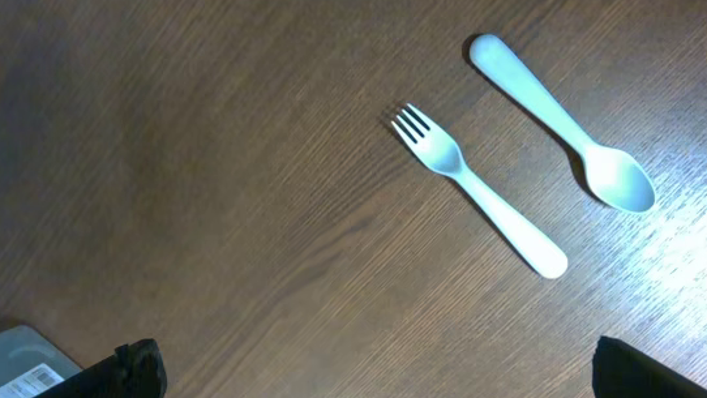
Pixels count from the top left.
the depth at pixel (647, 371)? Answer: 7.5 cm
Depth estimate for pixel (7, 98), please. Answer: 32.8 cm
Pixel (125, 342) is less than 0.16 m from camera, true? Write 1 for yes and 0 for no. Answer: 0
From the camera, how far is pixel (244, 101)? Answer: 30.7 cm
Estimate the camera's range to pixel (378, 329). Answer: 31.8 cm
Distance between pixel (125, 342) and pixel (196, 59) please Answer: 23.1 cm
